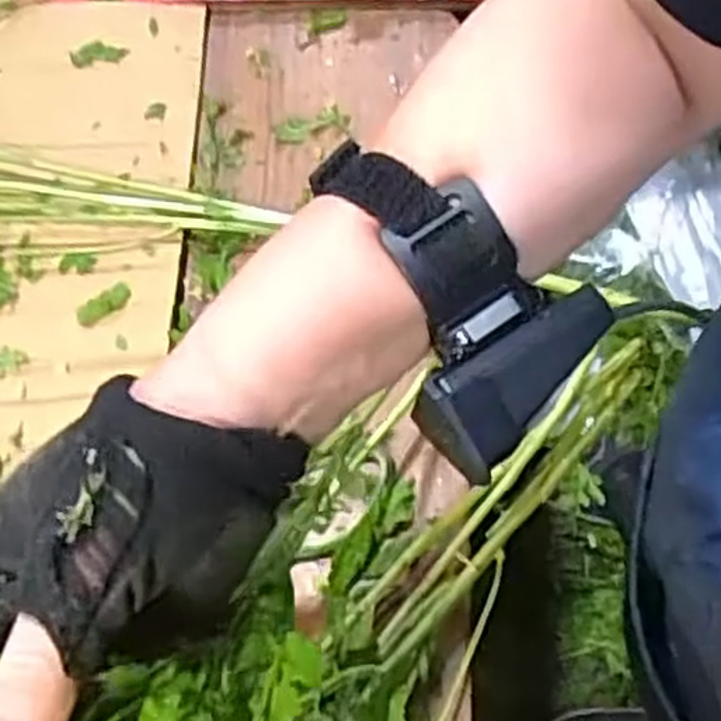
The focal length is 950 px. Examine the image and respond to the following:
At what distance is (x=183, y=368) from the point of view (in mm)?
286

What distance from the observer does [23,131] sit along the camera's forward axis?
68.4cm

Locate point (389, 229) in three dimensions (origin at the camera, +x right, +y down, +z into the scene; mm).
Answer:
(9, -42, 298)

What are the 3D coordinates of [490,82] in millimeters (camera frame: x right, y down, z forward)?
(43, -91, 304)

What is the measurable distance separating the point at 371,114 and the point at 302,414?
415mm

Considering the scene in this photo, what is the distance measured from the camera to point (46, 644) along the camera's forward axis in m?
0.259

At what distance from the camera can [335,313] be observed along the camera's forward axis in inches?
11.75

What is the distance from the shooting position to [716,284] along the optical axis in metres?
1.376

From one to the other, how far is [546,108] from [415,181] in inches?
1.88

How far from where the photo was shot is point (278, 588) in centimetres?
35.6

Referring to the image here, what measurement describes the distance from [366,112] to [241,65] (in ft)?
0.343

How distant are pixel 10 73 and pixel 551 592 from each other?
92.9 centimetres

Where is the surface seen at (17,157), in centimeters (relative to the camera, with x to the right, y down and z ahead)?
(-23.6, -14.2, 67.1)

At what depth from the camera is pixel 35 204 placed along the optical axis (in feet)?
2.124

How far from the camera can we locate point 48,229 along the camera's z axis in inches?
25.44

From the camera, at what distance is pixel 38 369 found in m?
0.610
